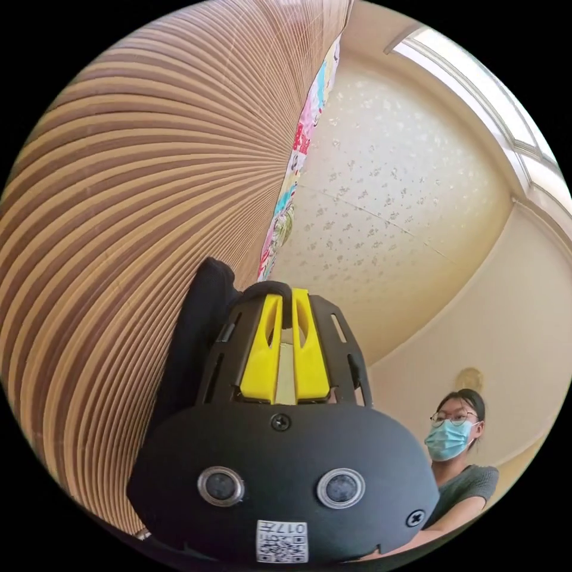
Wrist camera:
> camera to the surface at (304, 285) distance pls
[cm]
203.0 centimeters
